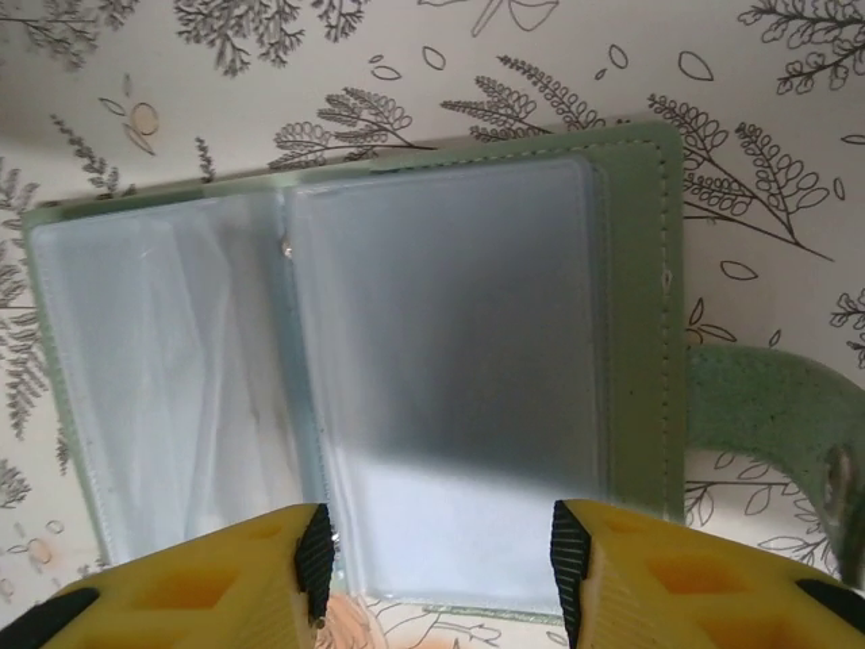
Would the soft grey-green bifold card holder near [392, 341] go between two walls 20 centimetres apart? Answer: yep
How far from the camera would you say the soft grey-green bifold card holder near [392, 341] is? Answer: It's roughly 10.9 centimetres from the lens.
